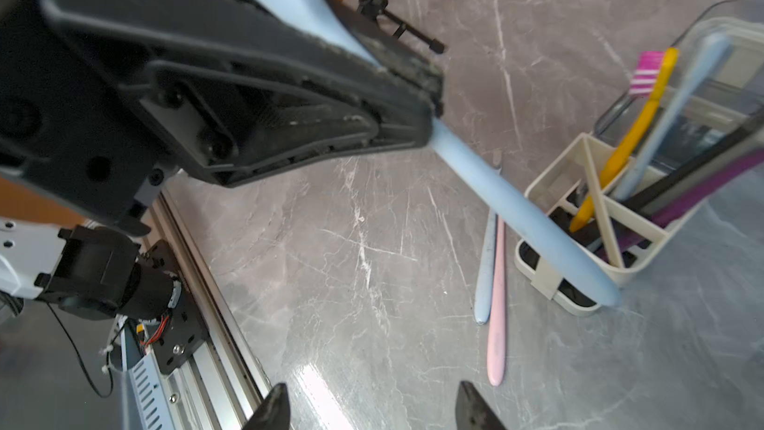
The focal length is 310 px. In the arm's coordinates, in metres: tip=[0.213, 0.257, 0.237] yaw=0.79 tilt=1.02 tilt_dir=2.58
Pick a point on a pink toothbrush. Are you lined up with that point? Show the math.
Pink toothbrush: at (496, 319)
Spot straight below the gripper: (457, 408)
Gap right in the picture ~ 0.046 m
Gap up in the picture ~ 0.068 m
Picture right, in the arm's axes = (cos(yaw), sin(yaw)) = (cos(0.79), sin(0.79)) = (0.704, 0.710)
Picture up, in the arm's axes = (-sin(yaw), cos(yaw)) = (-0.710, 0.704)
Move = gap right * picture right + gap up * picture up = 0.046 * (0.704, 0.710) + 0.068 * (-0.710, 0.704) = (-0.016, 0.081) m
Target = tip + move = (0.213, 0.257) + (-0.016, 0.081) = (0.197, 0.338) m
Length of the move = sqrt((-0.016)**2 + 0.081**2) = 0.083 m
Lined up (within 0.02 m)? 0.083 >= 0.02, so no
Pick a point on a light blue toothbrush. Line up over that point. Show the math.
Light blue toothbrush: at (516, 203)
Spot straight below the gripper: (457, 408)
Gap right in the picture ~ 0.050 m
Gap up in the picture ~ 0.049 m
Picture right, in the arm's axes = (cos(yaw), sin(yaw)) = (cos(0.79), sin(0.79)) = (0.704, 0.710)
Picture up, in the arm's axes = (-sin(yaw), cos(yaw)) = (-0.710, 0.704)
Move = gap right * picture right + gap up * picture up = 0.050 * (0.704, 0.710) + 0.049 * (-0.710, 0.704) = (0.000, 0.070) m
Target = tip + move = (0.213, 0.257) + (0.000, 0.070) = (0.213, 0.327) m
Length of the move = sqrt(0.000**2 + 0.070**2) = 0.070 m
Lined up before moving (within 0.02 m)? 0.070 >= 0.02, so no
